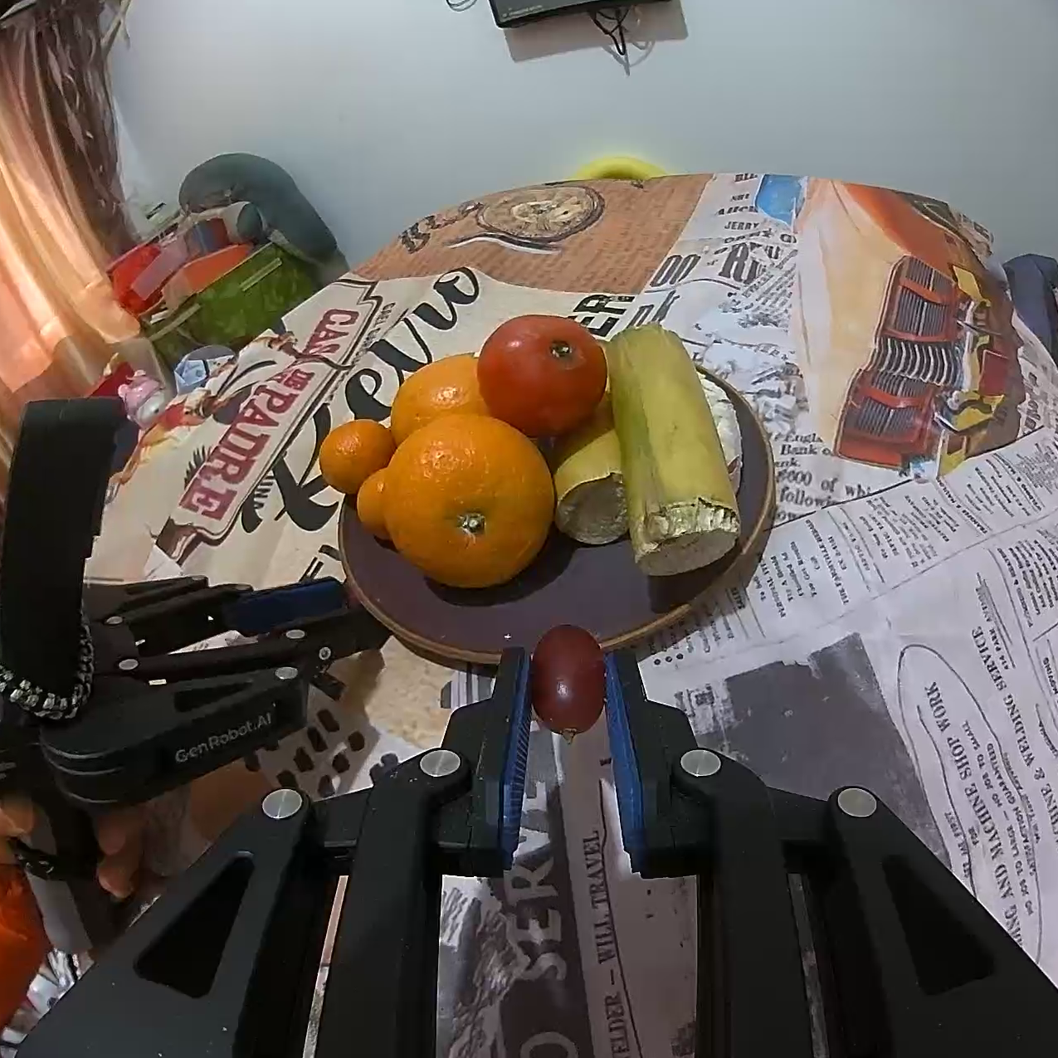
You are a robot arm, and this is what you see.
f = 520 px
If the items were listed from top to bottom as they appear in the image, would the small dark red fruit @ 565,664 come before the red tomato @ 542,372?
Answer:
no
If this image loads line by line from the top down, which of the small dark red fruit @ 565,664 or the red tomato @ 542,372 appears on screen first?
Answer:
the red tomato
